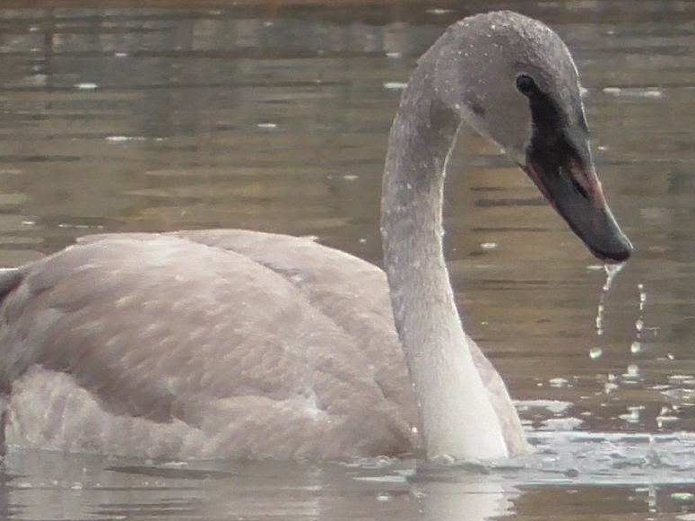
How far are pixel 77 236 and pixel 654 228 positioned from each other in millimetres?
3299

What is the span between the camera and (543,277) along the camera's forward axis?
1500 centimetres

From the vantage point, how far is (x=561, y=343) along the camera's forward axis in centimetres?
1347

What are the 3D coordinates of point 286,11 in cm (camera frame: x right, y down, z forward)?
(-73, -299, 3527)

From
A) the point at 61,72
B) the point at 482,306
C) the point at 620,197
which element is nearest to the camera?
the point at 482,306

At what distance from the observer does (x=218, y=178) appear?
19191 millimetres

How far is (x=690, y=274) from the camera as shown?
1517 centimetres

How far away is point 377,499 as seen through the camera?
10.7 m

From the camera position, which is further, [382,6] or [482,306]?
[382,6]

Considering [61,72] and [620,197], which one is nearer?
[620,197]

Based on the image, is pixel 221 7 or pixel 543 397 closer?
pixel 543 397

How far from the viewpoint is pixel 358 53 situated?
29022 millimetres

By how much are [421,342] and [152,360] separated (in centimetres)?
120

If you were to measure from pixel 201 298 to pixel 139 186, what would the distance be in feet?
23.5

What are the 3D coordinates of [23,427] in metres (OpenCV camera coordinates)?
(-1.33, 0.69, 12.08)

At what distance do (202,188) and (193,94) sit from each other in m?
6.97

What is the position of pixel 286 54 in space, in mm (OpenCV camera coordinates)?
(-612, -2069, 29462)

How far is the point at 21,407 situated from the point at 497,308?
303cm

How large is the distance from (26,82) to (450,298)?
1605 cm

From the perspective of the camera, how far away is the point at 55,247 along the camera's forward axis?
16208 mm

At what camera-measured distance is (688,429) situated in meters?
11.8

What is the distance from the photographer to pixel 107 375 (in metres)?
11.9

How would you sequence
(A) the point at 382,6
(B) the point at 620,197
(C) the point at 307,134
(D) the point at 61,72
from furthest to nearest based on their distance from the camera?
(A) the point at 382,6
(D) the point at 61,72
(C) the point at 307,134
(B) the point at 620,197
